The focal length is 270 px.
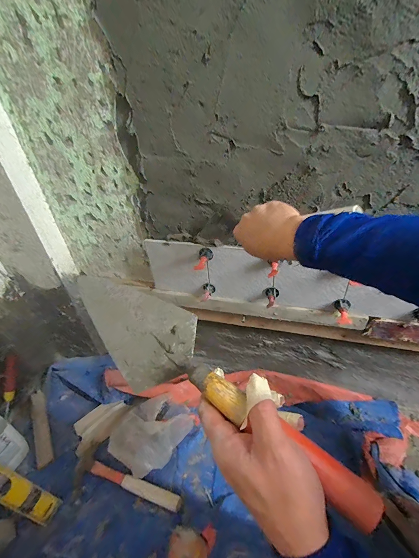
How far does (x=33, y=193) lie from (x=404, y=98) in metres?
0.732

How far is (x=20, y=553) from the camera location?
0.630m

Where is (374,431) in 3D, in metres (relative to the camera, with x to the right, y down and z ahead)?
(0.455, 0.422, 0.758)

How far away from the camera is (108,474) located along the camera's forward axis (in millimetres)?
736

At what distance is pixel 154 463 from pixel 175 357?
56.0 cm

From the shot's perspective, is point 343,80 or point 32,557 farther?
point 32,557

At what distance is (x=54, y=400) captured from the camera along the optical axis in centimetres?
90.3

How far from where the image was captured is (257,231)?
0.401 metres

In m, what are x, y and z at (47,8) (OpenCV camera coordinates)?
(-0.256, -0.427, 0.433)

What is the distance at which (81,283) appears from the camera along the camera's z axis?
0.319 meters

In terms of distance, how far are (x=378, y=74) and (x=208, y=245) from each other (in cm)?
38.7

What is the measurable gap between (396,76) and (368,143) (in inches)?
3.30

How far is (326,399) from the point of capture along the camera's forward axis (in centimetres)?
84.4

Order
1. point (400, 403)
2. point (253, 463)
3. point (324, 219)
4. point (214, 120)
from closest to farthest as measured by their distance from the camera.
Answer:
point (253, 463) → point (324, 219) → point (214, 120) → point (400, 403)

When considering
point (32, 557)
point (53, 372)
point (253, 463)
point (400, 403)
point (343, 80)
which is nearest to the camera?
point (253, 463)

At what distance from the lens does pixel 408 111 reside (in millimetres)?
387

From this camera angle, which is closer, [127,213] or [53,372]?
[127,213]

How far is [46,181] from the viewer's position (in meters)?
0.643

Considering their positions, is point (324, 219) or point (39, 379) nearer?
point (324, 219)

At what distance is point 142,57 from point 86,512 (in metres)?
0.983

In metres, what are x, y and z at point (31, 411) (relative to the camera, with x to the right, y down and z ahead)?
(-0.575, 0.430, 0.888)

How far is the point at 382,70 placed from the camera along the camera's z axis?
0.370 metres

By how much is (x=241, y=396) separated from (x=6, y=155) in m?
0.663
